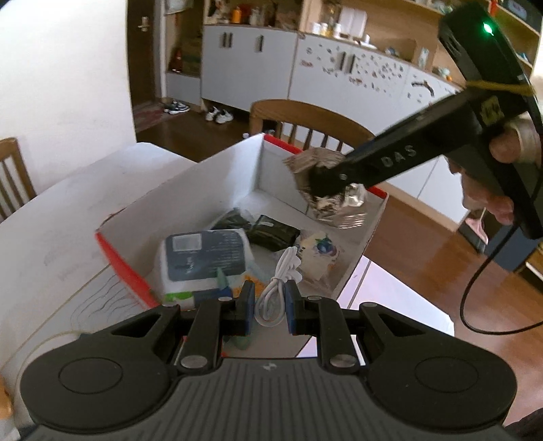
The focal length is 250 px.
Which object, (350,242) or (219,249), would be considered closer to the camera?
(219,249)

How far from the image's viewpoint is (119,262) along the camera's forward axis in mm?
189

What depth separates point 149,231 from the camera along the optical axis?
26.4 centimetres

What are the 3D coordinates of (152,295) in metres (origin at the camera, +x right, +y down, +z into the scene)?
(-0.091, 0.053, 0.178)

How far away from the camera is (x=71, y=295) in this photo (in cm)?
25.4

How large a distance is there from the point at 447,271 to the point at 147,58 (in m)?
3.525

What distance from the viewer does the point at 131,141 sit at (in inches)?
44.49

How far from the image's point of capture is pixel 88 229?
33.3cm

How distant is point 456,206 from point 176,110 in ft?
9.039

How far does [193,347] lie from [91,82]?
121.6 cm

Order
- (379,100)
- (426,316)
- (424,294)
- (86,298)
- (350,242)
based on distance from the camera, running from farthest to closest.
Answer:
(379,100)
(424,294)
(350,242)
(426,316)
(86,298)

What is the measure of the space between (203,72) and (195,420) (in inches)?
104.82

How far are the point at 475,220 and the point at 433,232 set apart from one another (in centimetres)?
46.7

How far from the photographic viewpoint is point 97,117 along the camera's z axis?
0.889 meters

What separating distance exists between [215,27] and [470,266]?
287.4cm

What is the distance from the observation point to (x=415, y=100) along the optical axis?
127.9cm

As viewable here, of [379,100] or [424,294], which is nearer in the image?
[424,294]

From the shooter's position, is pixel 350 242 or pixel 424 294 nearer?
pixel 350 242

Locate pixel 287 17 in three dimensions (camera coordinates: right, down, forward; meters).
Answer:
(0.149, -1.684, 1.517)

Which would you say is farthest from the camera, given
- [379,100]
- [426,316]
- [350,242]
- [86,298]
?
[379,100]

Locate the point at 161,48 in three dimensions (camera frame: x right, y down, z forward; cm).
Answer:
(-120.1, -198.9, 211.3)

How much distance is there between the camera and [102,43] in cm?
68.2

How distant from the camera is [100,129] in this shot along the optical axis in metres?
0.937
